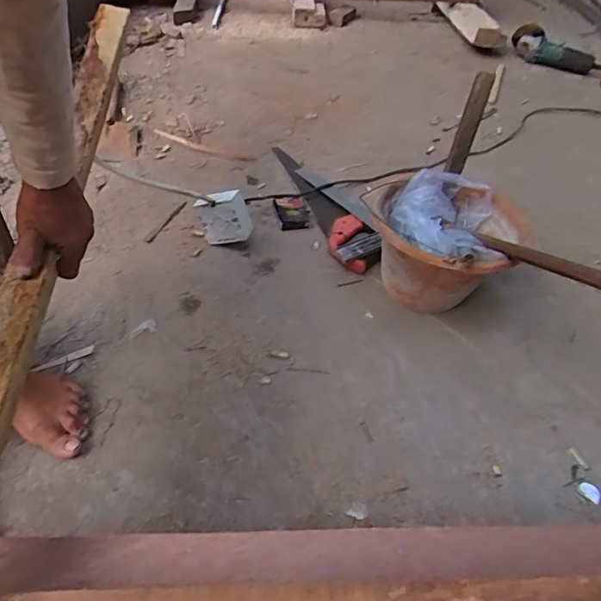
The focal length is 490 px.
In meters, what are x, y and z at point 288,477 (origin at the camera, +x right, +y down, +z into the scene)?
(-0.019, 0.248, 0.675)

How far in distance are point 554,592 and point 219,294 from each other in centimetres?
65.3

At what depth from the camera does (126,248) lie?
37.31 inches

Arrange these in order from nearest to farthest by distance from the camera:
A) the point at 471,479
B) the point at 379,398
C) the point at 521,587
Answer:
the point at 521,587 → the point at 471,479 → the point at 379,398

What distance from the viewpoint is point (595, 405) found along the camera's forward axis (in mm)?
845

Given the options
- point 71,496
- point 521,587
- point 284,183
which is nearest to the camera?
point 521,587

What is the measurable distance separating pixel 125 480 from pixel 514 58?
184.0 cm

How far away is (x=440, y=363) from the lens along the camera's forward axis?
857 mm

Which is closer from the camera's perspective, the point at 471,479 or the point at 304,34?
the point at 471,479

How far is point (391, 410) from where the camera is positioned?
773mm

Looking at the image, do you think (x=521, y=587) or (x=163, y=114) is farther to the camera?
(x=163, y=114)

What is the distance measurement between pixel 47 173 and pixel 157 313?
39.6 cm

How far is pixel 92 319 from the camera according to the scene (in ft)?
2.670

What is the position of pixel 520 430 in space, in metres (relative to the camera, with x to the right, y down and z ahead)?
(0.337, 0.202, 0.787)

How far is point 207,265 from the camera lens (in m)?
0.944

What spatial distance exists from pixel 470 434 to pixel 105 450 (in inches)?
21.21

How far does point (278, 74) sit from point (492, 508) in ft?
4.742

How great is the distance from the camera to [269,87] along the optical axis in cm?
155.8

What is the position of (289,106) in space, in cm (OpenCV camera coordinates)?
(-3.7, -56.8, 146.1)

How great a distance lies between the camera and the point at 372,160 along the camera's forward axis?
4.312ft

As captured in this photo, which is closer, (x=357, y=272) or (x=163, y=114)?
(x=357, y=272)

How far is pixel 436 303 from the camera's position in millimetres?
911

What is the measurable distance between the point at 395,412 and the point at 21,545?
0.540 m
